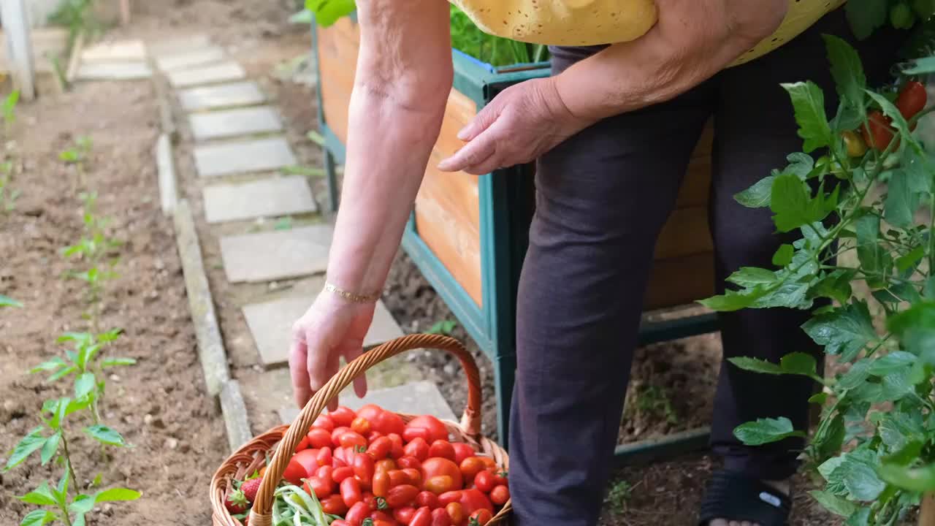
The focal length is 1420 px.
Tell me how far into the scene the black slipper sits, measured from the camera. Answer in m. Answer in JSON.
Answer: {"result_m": 1.96}
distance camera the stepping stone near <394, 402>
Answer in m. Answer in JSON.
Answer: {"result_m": 2.47}
